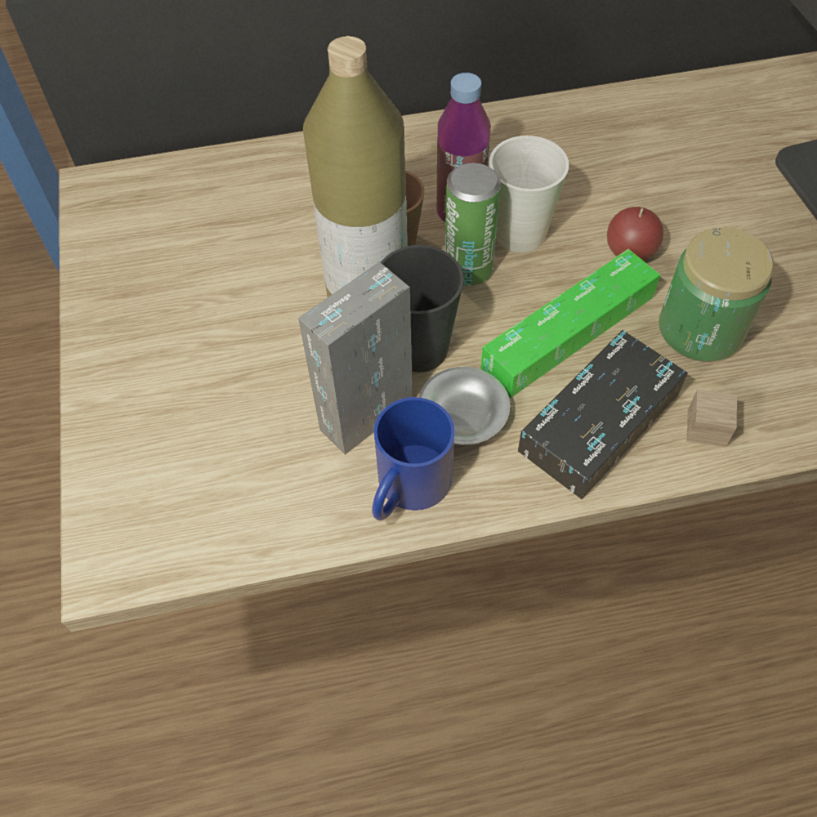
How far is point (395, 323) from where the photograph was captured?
780mm

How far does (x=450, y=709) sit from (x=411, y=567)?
279 millimetres

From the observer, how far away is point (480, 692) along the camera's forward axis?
64.03 inches

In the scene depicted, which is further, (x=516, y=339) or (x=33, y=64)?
(x=33, y=64)

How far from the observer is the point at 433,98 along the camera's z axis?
126.9 centimetres

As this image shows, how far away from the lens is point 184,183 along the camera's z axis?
3.544 feet

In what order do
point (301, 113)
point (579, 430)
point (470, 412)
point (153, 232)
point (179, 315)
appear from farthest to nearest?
point (301, 113), point (153, 232), point (179, 315), point (470, 412), point (579, 430)

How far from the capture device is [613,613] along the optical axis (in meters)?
1.701

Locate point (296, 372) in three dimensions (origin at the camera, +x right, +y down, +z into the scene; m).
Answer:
(-0.115, -0.037, 0.931)

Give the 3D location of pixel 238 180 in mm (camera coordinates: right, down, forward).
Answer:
(-203, -272, 1081)

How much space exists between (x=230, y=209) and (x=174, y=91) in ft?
0.770

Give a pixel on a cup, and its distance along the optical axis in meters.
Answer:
[429,292], 0.914 meters

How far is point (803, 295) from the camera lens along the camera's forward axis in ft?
3.194

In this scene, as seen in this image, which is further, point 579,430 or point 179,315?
point 179,315

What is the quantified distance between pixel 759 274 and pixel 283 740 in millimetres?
1162

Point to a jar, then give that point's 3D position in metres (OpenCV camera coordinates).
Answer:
[716,293], at (0.287, -0.107, 0.844)

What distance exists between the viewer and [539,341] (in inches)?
35.36

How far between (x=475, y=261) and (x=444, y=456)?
261mm

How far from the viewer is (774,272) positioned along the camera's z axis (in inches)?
39.03
